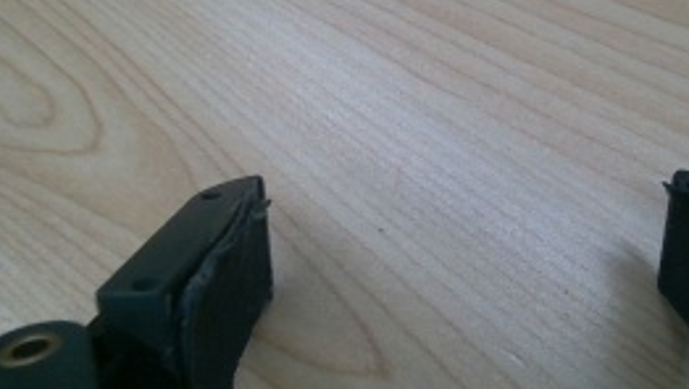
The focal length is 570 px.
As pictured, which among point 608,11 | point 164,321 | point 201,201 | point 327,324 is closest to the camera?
point 164,321

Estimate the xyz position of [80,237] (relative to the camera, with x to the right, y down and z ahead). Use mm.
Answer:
(-50, 8, 119)

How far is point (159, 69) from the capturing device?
5.41 inches

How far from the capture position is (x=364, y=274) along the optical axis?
0.358ft

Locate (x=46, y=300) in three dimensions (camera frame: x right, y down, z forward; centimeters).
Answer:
(-5.4, 1.9, 11.3)

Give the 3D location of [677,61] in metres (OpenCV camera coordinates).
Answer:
(0.077, -0.031, 0.122)

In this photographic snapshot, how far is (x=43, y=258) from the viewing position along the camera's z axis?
11.7 centimetres

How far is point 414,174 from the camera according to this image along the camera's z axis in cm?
11.7

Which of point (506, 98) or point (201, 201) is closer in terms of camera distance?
point (201, 201)

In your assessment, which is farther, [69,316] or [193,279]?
[69,316]

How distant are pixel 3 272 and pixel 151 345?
0.067 m

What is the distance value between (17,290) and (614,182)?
117mm

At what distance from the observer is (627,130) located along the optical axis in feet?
0.379

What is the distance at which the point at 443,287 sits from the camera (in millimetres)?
106

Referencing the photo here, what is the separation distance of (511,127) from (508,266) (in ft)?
0.103

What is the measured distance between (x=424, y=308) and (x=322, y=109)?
0.163 feet

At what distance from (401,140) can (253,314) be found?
0.048m

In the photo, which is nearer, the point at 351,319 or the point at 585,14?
the point at 351,319

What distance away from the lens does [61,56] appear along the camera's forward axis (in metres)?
0.142

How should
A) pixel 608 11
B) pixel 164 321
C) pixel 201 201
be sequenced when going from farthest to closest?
pixel 608 11 > pixel 201 201 > pixel 164 321

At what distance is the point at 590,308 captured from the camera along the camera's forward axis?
0.101m

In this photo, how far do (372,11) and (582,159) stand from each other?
62 millimetres

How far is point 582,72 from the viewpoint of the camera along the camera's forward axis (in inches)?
4.86
